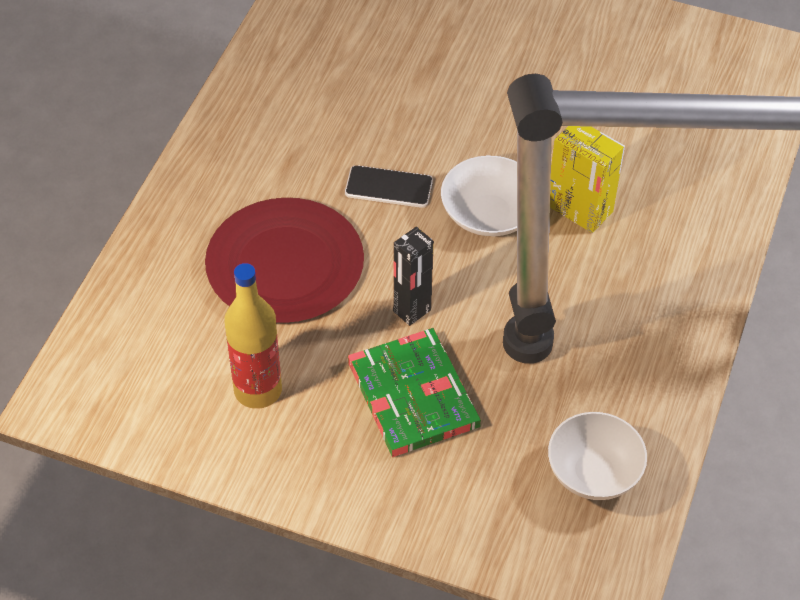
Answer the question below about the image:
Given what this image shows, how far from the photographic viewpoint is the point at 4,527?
3178 mm

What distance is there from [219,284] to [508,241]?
48.9 centimetres

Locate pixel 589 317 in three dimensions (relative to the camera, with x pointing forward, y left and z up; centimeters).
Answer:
(264.5, -30.8, -2.8)

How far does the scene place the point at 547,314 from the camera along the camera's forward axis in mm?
2496

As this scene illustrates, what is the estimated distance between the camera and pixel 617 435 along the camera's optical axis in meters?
2.48

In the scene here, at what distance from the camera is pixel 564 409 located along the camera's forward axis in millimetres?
2539

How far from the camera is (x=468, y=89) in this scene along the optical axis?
9.670ft

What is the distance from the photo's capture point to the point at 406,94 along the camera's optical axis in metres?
2.94

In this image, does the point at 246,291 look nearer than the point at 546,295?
Yes

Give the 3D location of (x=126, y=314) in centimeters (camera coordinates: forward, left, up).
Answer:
(264.2, 44.4, -2.4)

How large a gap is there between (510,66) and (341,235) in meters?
0.51

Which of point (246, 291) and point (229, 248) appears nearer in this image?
point (246, 291)

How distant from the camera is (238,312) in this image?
236.8 centimetres

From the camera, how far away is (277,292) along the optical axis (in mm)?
2666

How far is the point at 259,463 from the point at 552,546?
0.46m

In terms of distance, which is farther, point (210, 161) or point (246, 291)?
point (210, 161)

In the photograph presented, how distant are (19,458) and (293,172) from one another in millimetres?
909
